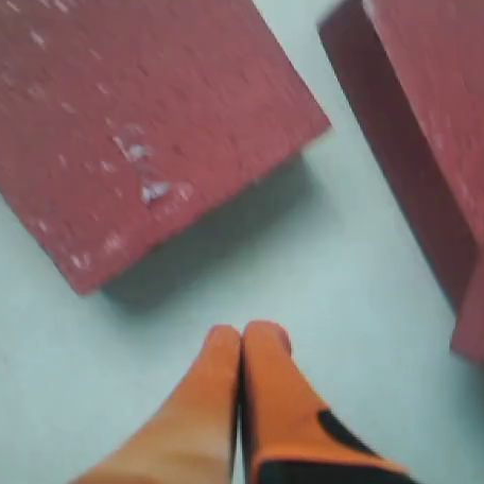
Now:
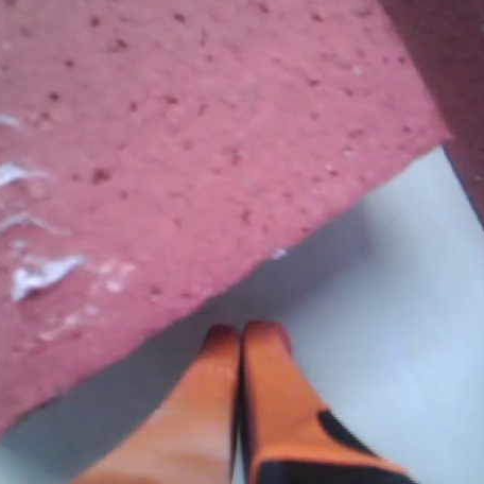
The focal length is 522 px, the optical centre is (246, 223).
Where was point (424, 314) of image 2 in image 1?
[403, 330]
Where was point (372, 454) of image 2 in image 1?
on the gripper
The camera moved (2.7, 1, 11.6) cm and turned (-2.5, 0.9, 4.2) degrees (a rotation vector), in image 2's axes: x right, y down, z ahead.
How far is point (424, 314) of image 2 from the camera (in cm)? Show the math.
In image 1: (403, 330)
Lens distortion: small
With the camera's turn undone = (403, 330) rotated by (2.5, -0.9, -4.2) degrees = (399, 295)
Shift in x = 399 − 424 = -25 px
Pixels from centre = 399 − 246 = 153 px
Depth = (focal length × move right − pixels from centre × move ahead) / shift = (522 × 2.7 − 153 × 11.6) / (-25) = (1409.4 − 1774.8) / (-25) = -365.4 / (-25) = 14.6 cm
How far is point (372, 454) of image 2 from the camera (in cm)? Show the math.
In image 1: it moves with the camera, so can't triangulate
Depth ≈ 7.1 cm
